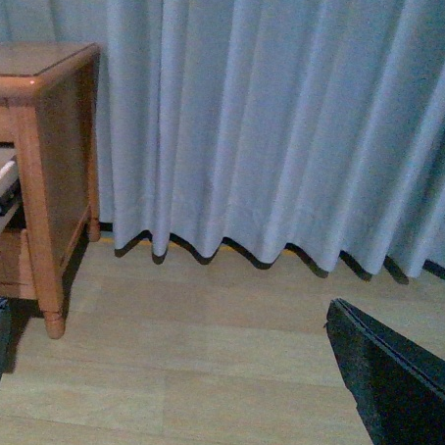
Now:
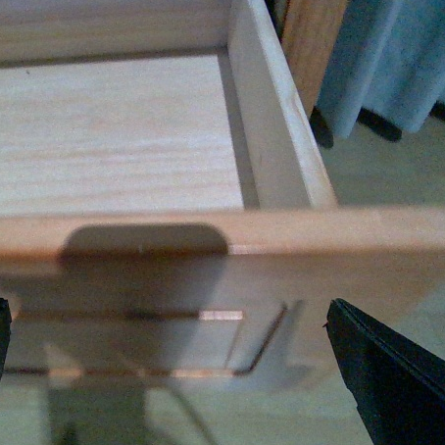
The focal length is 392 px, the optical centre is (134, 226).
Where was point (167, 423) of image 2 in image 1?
out of view
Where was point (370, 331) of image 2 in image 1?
on the gripper
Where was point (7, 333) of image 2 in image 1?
on the gripper
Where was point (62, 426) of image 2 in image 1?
out of view
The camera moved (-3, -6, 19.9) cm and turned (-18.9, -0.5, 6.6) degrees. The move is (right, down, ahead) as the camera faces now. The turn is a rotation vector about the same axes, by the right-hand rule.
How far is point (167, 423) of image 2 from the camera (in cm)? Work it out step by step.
Match in image 1: out of view, so can't triangulate
Depth by eye ≈ 45.8 cm
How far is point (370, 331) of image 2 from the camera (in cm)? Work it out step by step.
Match in image 1: it moves with the camera, so can't triangulate
Depth by eye ≈ 8.5 cm
